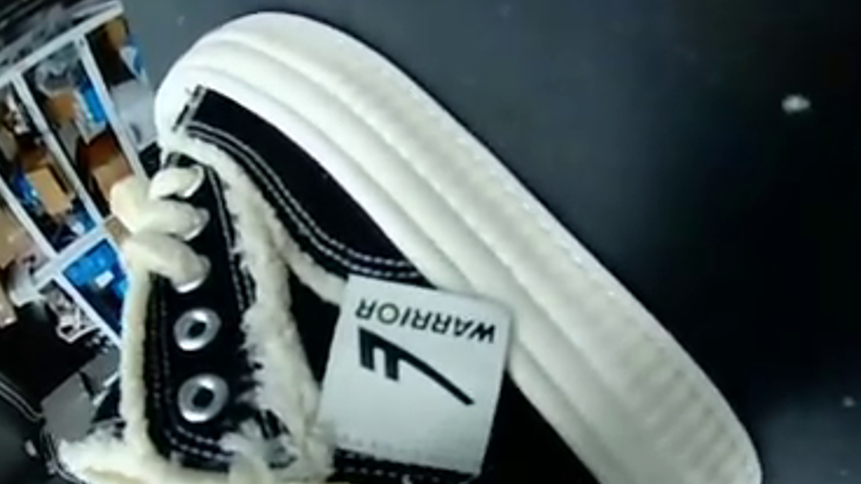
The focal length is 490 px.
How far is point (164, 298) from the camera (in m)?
0.112
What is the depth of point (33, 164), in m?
2.044
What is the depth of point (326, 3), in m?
0.123
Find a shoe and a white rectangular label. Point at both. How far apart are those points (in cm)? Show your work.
Shoe: at (314, 188), depth ~ 11.5 cm
White rectangular label: at (412, 379), depth ~ 9.3 cm
Gap across the image ~ 4.9 cm
Depth gap = 11.5 - 9.3 = 2.2 cm
Total distance = sqrt(gap across the image**2 + depth gap**2) = sqrt(4.9**2 + 2.2**2) = 5.4 cm
